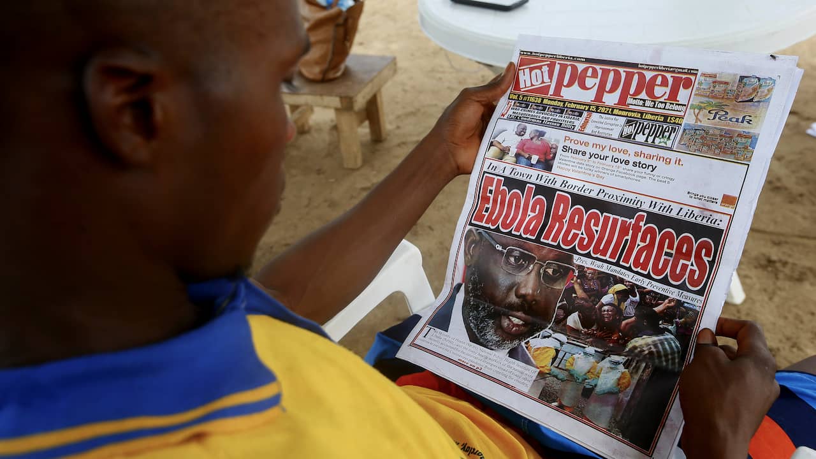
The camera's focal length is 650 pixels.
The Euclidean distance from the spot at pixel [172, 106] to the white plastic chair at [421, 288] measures 58.3 cm.
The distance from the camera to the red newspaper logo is 72.6 cm.
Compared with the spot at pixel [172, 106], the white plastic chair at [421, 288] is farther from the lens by 54.0 cm.
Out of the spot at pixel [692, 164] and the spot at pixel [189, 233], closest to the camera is the spot at pixel [189, 233].
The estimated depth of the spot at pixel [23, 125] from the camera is 35.3 cm.
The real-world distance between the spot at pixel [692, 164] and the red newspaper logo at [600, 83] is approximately 13.7 cm.
